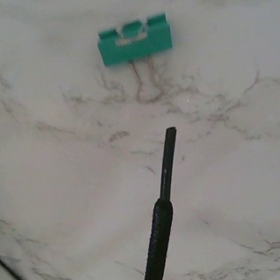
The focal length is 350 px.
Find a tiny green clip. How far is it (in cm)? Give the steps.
Pixel: (135, 39)
Edge pixels: (98, 51), (170, 29)
Apparent size = √((170 − 98)² + (51 − 29)²) = 75 px
True size ≈ 5.2 cm
Depth = focal length × true size / apparent size = 350 × 5.2 / 75 = 24.3 cm
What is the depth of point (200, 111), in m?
0.24
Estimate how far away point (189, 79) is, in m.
0.25
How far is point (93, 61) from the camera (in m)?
0.26
